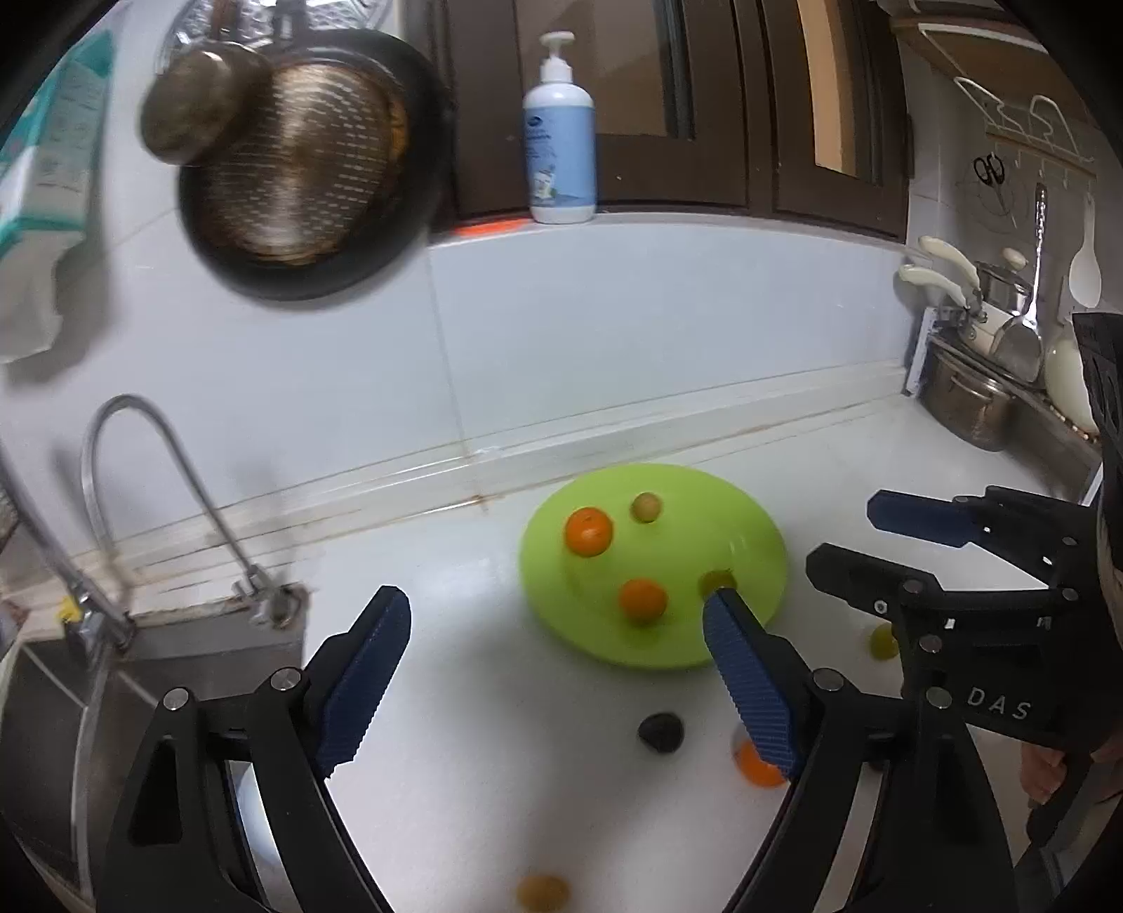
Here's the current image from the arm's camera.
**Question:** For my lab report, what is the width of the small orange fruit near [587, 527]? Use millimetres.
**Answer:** 39 millimetres wide.

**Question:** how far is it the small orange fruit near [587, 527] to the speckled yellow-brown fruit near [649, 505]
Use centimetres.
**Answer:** That's roughly 6.4 centimetres.

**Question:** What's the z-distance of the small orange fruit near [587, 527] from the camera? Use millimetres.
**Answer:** About 341 millimetres.

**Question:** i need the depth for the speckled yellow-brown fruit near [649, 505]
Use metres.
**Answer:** 0.367 metres or so.

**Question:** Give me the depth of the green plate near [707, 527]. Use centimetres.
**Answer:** I'd estimate 36.6 centimetres.

